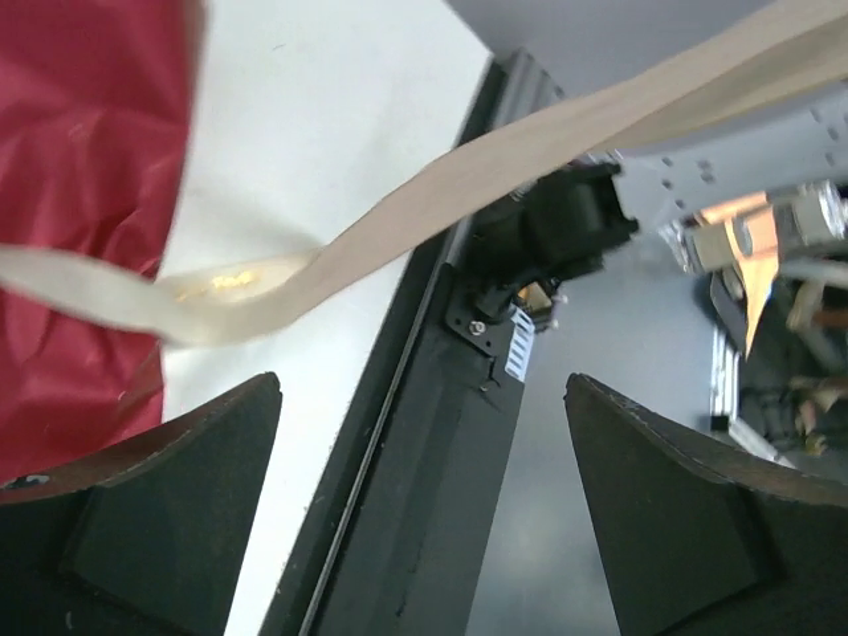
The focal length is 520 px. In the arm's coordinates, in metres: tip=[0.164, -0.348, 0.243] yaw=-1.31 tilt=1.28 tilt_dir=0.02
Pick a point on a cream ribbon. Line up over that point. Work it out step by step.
Cream ribbon: pixel (219, 305)
Spot straight below the gripper: (194, 443)
Gap right in the image: about 0.001 m
Gap up in the image: about 0.090 m
Image right, in the arm's axes = (cos(yaw), sin(yaw)) = (cos(-1.31), sin(-1.31)) = (0.258, -0.966)
Image up, in the arm's axes = (-sin(yaw), cos(yaw)) = (0.966, 0.258)
Move = gap right * image right + gap up * image up = 0.001 * (0.258, -0.966) + 0.090 * (0.966, 0.258) = (0.087, 0.022) m
New position = tip + move = (0.164, -0.348) + (0.087, 0.022) = (0.251, -0.326) m
Length of the move = sqrt(0.087^2 + 0.022^2) = 0.090 m
Lined up before moving (within 0.02 m)? 0.090 >= 0.02, so no
